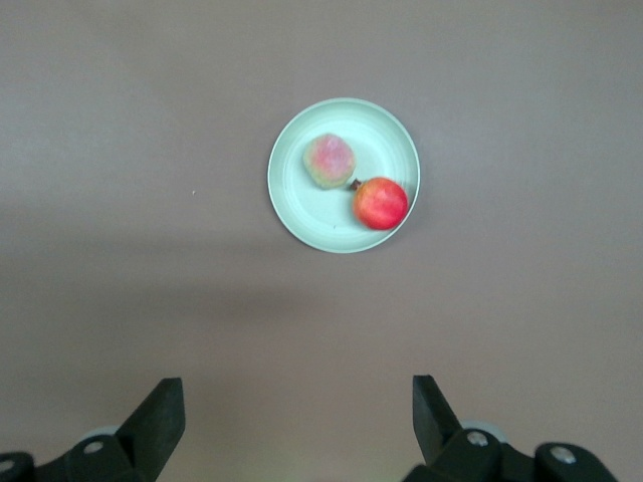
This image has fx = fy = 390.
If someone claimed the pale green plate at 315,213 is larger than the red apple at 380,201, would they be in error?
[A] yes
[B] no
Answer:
[B] no
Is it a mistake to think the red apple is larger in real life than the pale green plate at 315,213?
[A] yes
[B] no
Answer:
[A] yes
